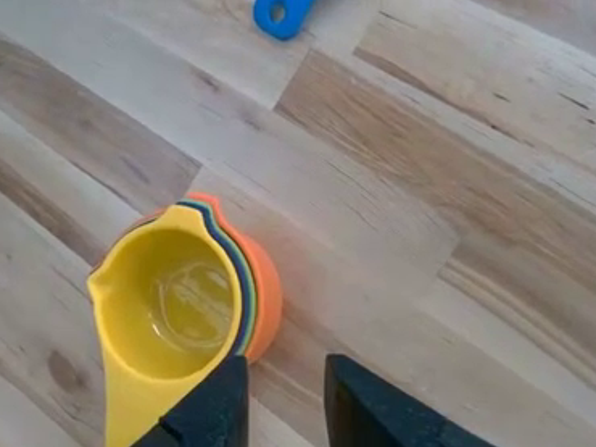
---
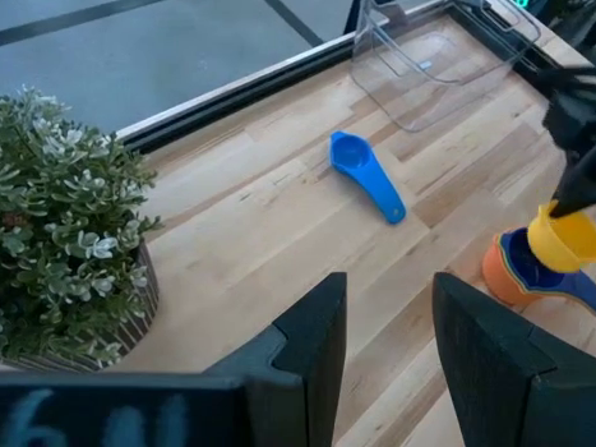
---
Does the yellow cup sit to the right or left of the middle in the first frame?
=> Left
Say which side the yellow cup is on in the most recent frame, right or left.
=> Right
